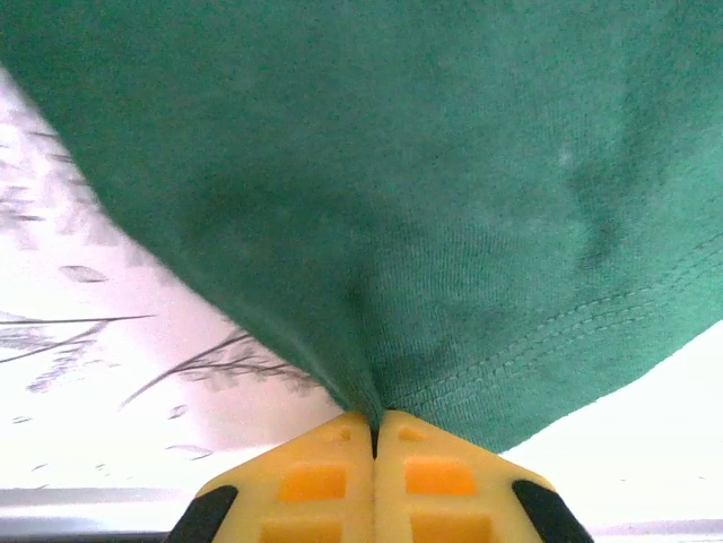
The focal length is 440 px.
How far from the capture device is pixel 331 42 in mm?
70

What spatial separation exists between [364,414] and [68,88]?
7.6 cm

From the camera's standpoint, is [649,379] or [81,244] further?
[649,379]

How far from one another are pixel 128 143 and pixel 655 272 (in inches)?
4.10

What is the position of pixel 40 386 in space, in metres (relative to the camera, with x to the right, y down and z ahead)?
(-0.064, 0.022, 0.085)

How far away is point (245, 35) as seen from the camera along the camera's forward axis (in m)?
0.068

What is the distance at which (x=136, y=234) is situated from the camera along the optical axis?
0.076 metres

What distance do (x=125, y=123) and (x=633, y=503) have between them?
5.96 inches

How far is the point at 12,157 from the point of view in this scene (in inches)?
2.74

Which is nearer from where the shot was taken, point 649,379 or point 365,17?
point 365,17

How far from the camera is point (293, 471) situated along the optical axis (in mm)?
71

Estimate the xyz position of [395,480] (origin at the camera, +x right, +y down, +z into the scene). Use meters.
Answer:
(0.005, 0.031, 0.065)

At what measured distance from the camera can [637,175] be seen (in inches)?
3.33

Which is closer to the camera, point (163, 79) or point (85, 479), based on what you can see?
point (163, 79)

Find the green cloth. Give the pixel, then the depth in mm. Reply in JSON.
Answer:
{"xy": [373, 215], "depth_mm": 81}

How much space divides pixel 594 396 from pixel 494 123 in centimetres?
6.7

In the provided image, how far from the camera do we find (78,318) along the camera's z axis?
0.081 m

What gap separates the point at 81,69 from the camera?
6.7 centimetres
